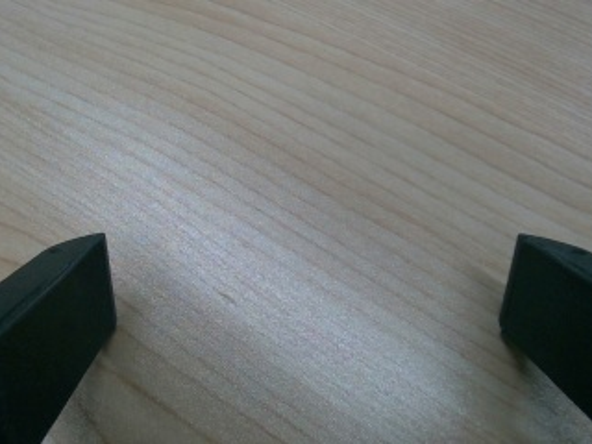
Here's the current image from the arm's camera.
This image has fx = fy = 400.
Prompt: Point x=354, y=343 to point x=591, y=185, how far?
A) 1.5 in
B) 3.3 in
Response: B) 3.3 in

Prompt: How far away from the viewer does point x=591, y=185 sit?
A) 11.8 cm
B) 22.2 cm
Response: A) 11.8 cm

